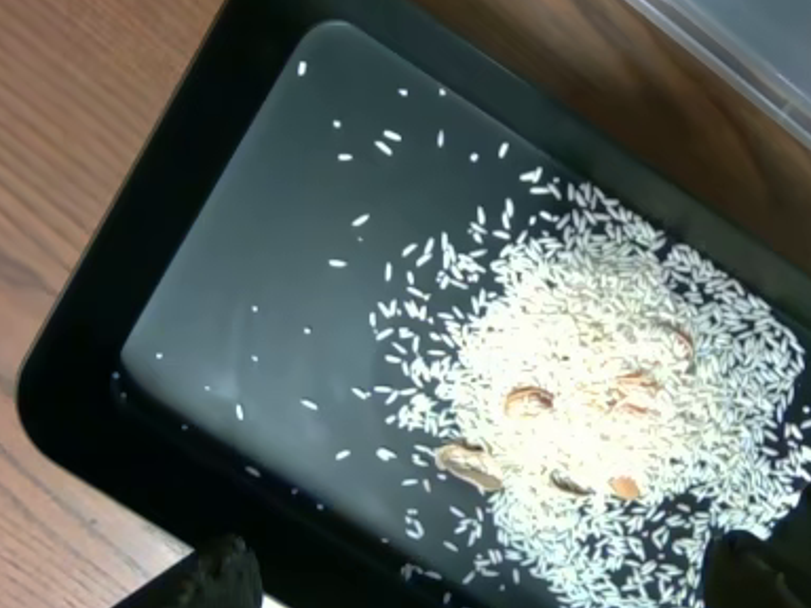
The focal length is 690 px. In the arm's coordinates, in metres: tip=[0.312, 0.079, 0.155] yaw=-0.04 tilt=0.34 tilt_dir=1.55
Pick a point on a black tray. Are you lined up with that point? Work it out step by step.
Black tray: pixel (138, 440)
Where the gripper would land: (474, 368)
Error right in the picture ≈ -0.127 m
Error up in the picture ≈ -0.029 m
Picture right, in the arm's axes = (cos(yaw), sin(yaw)) = (cos(-0.04), sin(-0.04)) = (0.999, -0.040)
Picture up, in the arm's axes = (-sin(yaw), cos(yaw)) = (0.040, 0.999)
Move = error right * picture right + error up * picture up = -0.127 * (0.999, -0.040) + (-0.029) * (0.040, 0.999) = (-0.128, -0.024) m
Target = tip + move = (0.312, 0.079) + (-0.128, -0.024) = (0.184, 0.055) m
Length of the move = sqrt((-0.128)^2 + (-0.024)^2) = 0.130 m
Lined up (within 0.02 m)? 0.130 >= 0.02, so no
